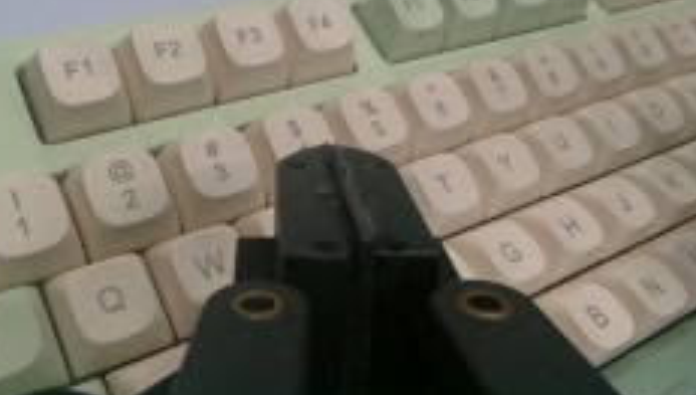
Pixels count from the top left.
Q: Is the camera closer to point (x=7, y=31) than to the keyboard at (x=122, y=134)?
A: No
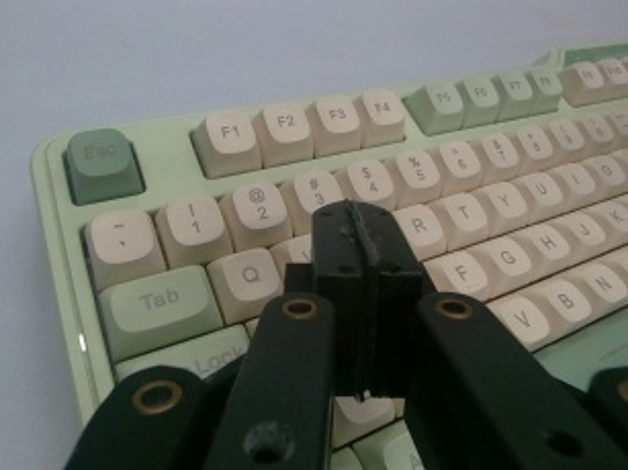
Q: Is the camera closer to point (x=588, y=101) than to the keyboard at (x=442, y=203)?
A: No
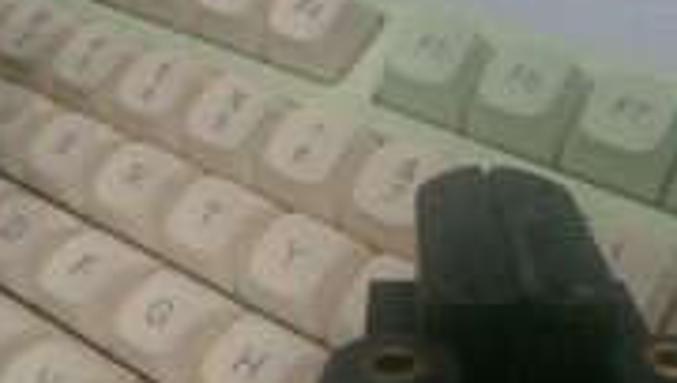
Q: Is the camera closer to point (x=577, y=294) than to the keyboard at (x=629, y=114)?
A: Yes
